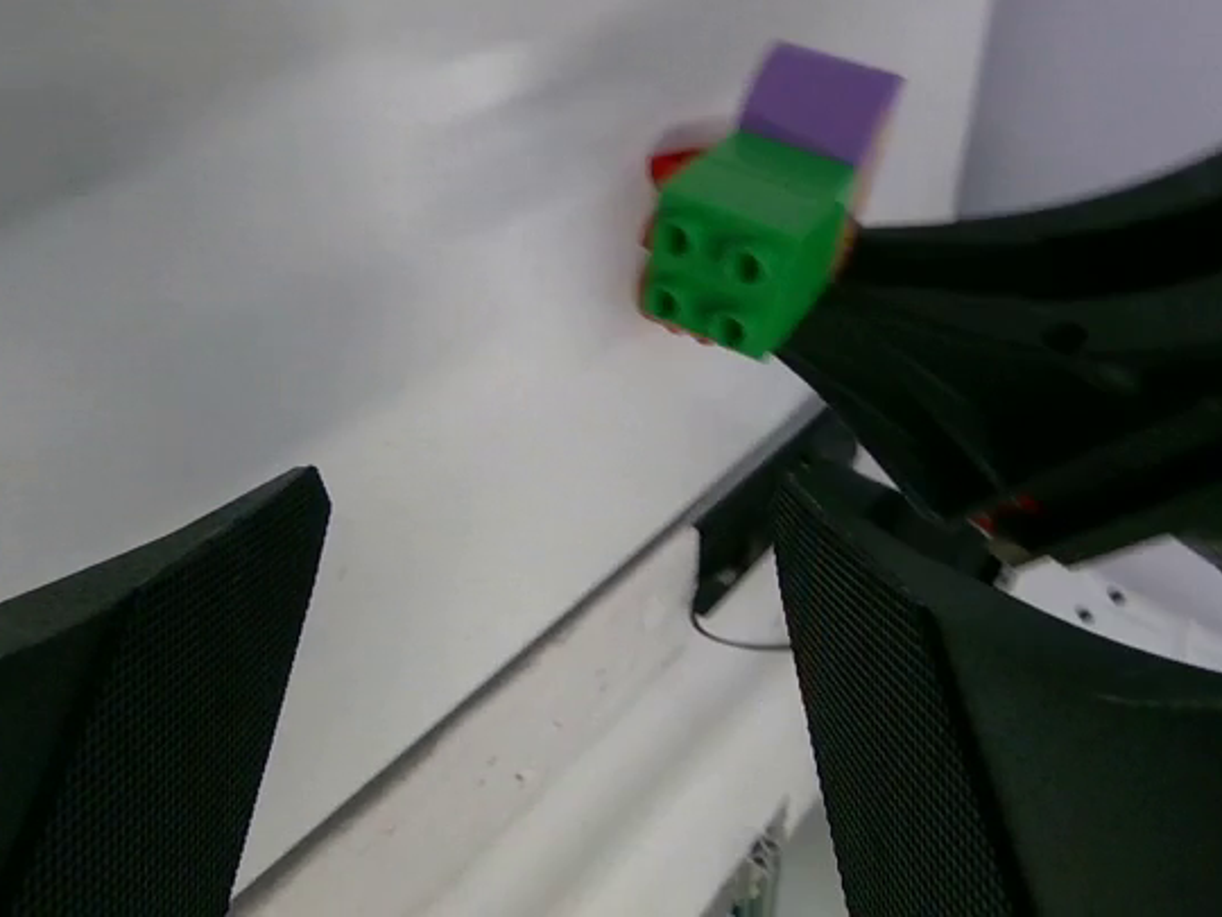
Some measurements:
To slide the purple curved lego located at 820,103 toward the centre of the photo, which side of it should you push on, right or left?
right
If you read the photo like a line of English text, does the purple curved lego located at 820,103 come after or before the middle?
after
